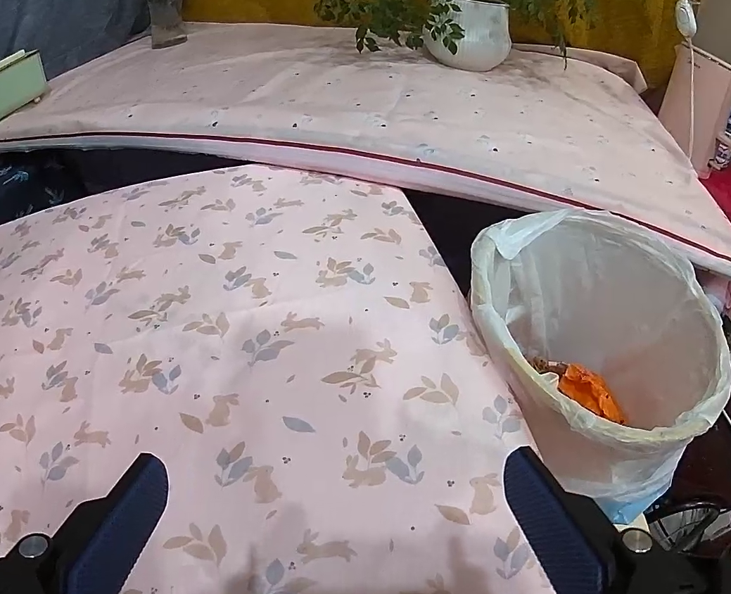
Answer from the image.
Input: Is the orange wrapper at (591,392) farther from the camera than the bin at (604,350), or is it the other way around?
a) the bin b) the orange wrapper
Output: a)
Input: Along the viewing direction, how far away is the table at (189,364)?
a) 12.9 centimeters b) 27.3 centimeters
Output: b)
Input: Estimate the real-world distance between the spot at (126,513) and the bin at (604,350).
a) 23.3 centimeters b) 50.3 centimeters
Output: b)
